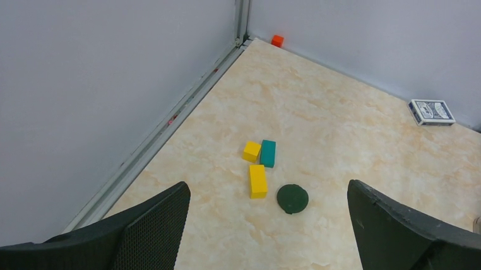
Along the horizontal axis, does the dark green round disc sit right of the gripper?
yes
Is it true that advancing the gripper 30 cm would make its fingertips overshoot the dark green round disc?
yes
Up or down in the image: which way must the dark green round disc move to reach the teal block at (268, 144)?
up
